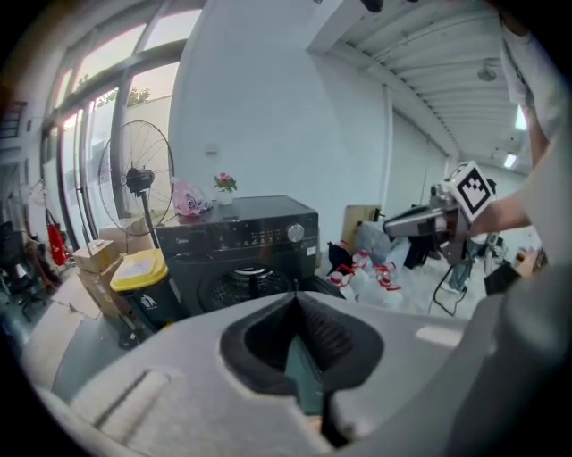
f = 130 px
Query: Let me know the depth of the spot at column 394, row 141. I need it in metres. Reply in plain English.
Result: 1.382m from the camera.
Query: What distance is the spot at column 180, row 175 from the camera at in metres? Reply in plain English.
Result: That's 0.874m.
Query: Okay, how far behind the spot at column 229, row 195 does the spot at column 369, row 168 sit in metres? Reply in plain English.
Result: About 0.759m further away.
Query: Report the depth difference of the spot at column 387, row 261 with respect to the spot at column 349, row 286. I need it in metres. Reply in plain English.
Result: It's 0.567m deeper.
